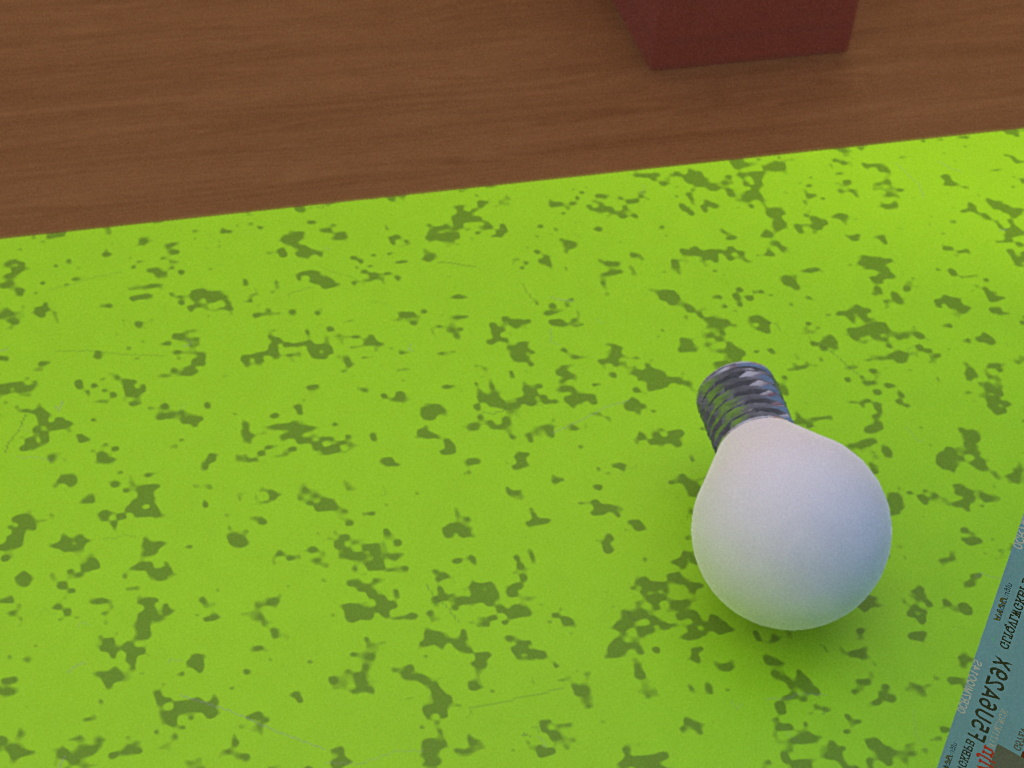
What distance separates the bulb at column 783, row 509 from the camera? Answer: about 61.1 centimetres
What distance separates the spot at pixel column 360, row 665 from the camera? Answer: about 62.5 centimetres
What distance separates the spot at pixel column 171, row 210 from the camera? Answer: about 208.3 centimetres
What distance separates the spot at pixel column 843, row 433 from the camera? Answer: about 71.1 centimetres
